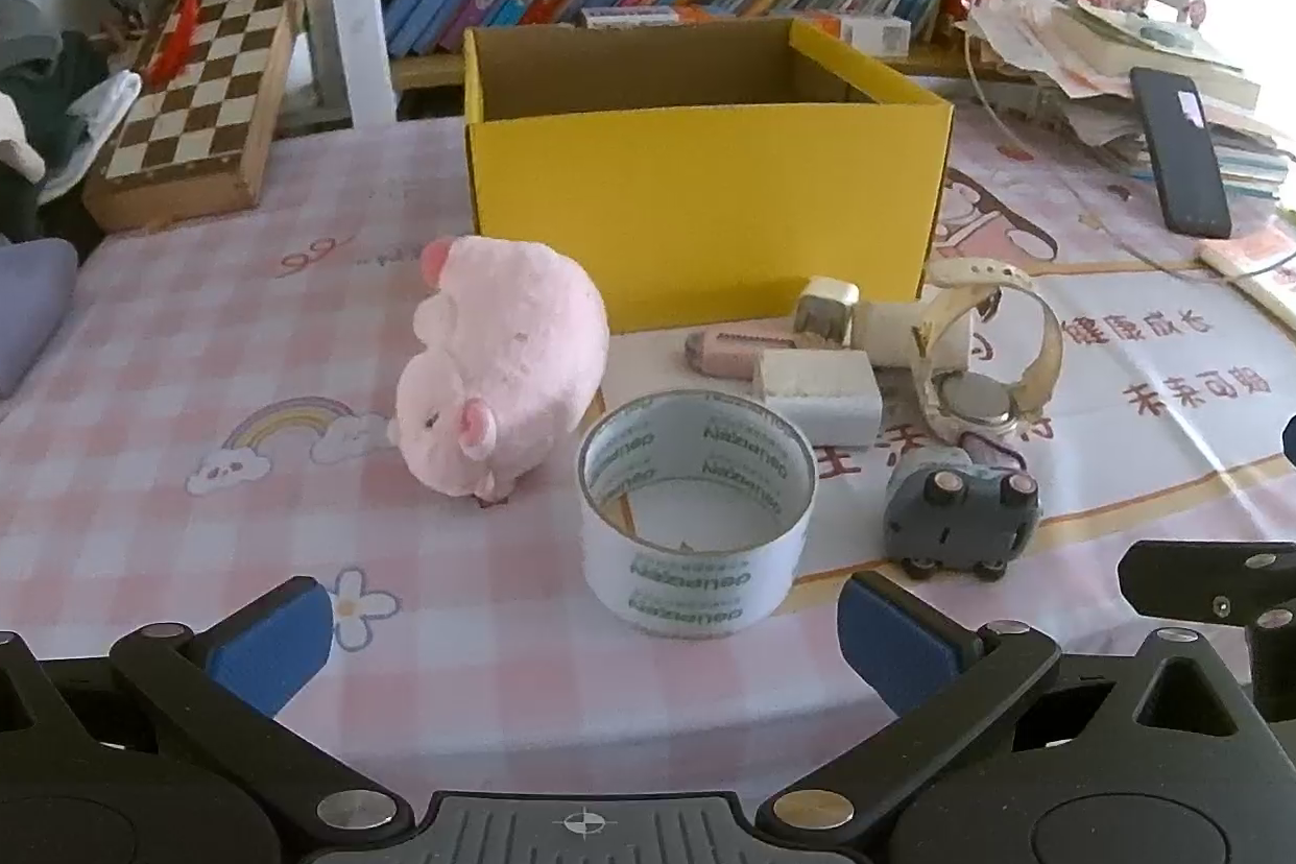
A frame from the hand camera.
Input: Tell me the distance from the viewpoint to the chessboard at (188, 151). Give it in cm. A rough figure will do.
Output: About 52 cm.
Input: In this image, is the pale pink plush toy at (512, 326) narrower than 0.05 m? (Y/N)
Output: N.
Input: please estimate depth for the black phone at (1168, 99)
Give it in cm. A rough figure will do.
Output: About 51 cm.
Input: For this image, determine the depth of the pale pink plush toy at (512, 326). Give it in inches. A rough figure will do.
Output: About 11 in.
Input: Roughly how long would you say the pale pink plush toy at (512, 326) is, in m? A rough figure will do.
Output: About 0.10 m.
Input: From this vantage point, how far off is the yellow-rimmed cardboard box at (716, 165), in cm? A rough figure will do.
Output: About 34 cm.
